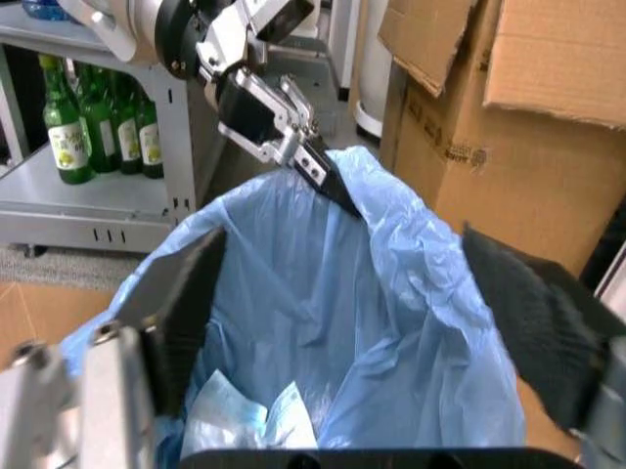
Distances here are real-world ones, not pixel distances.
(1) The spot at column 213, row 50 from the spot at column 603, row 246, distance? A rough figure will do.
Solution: 778 millimetres
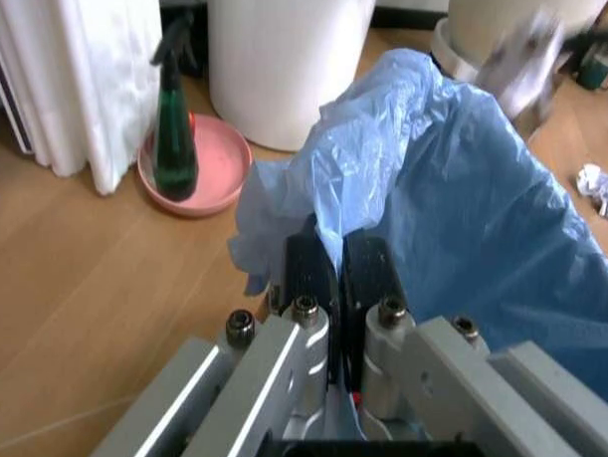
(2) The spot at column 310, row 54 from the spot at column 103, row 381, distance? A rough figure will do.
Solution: 518 millimetres
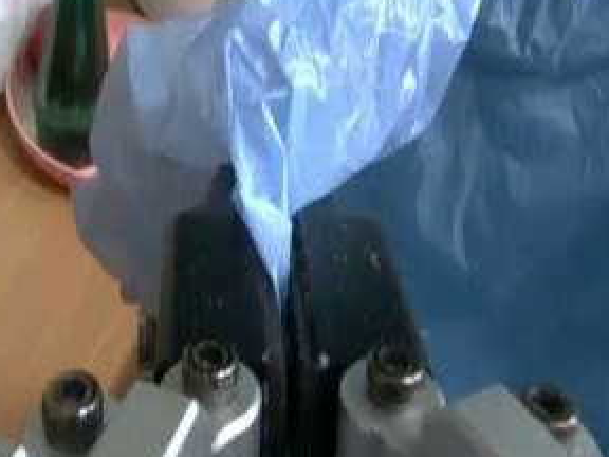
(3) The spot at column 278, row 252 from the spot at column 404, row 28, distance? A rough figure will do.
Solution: 52 millimetres
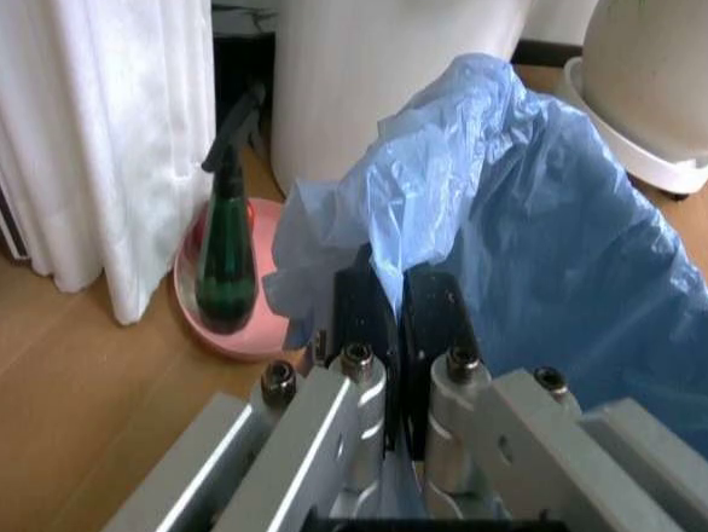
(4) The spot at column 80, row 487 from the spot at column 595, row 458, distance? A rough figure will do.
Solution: 468 millimetres
